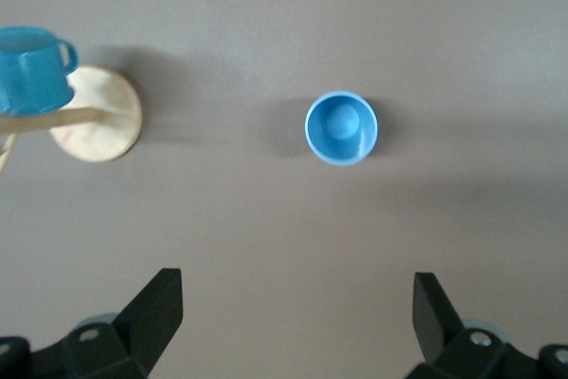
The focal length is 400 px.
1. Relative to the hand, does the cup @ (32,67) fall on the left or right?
Going by the photo, left.
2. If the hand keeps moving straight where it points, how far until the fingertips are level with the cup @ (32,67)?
23.6 cm along the approach axis.
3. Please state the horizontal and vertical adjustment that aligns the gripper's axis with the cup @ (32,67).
Shift 28.0 cm to the left and 12.0 cm up.
